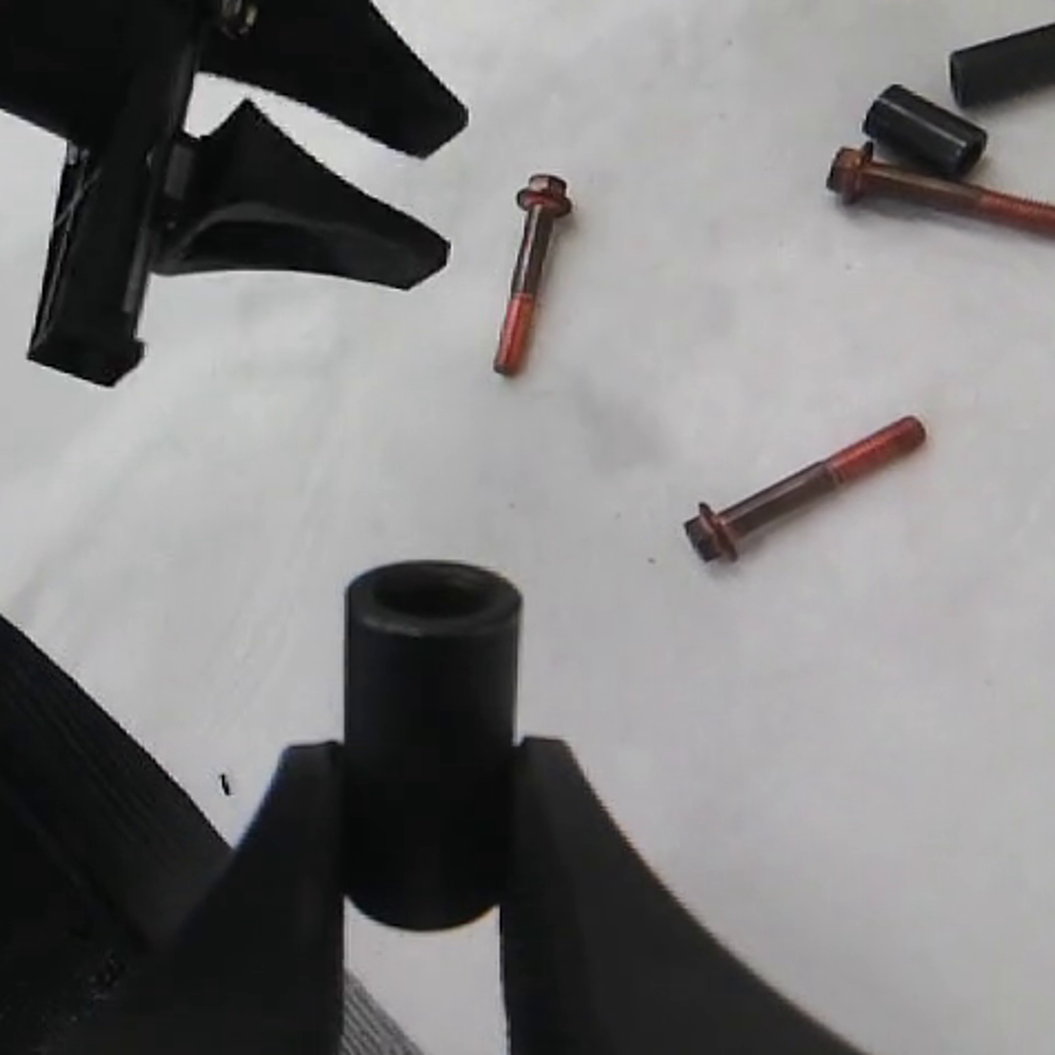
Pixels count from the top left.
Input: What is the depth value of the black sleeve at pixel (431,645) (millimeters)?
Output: 101
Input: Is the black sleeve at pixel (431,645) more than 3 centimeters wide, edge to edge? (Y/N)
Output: N.
